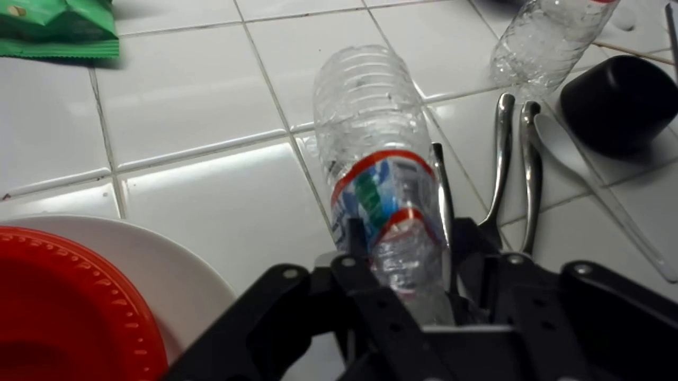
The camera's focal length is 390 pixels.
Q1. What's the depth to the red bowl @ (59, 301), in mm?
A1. 162 mm.

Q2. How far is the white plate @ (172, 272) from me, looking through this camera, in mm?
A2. 196 mm.

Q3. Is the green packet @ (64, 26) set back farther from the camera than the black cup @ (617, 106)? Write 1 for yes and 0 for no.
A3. 0

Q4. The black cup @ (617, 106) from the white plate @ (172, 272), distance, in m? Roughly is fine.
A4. 0.33 m.

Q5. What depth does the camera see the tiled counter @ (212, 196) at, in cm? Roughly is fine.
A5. 24 cm.

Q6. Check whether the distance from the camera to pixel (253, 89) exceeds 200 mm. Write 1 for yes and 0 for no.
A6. 1

